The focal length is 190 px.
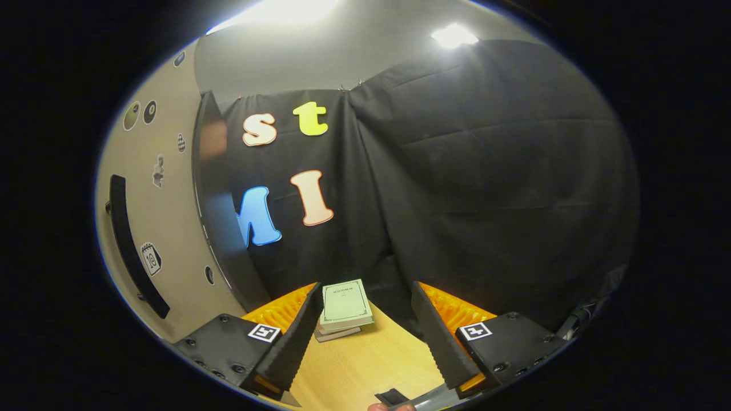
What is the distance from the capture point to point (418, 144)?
2.510 feet

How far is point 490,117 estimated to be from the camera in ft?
1.628

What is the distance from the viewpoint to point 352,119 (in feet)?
3.302

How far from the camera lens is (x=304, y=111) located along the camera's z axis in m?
0.919

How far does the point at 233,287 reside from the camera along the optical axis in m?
0.311

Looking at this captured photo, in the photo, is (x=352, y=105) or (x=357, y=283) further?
(x=352, y=105)

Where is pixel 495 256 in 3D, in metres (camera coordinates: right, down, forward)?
(0.533, 0.214, 0.587)

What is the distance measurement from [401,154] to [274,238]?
77.2 cm

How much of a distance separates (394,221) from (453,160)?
0.423 meters

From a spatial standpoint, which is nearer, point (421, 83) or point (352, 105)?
point (421, 83)

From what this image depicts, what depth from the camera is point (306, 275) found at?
0.864 metres

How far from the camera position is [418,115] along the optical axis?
28.61 inches

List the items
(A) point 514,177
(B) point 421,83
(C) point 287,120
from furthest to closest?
(C) point 287,120
(B) point 421,83
(A) point 514,177

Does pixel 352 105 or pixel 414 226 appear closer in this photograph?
pixel 414 226

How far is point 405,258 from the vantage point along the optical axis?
865mm

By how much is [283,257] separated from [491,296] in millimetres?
1032

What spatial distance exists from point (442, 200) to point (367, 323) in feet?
2.024

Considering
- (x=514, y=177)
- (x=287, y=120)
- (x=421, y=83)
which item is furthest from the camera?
(x=287, y=120)

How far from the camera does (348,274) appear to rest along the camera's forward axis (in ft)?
3.255

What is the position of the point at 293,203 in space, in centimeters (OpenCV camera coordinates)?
(-37.0, -3.8, 87.1)

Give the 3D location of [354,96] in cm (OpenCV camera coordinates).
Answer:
(-7.9, -87.6, 100.8)

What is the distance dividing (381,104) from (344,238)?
0.894 metres

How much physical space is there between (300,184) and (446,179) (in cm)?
70.4
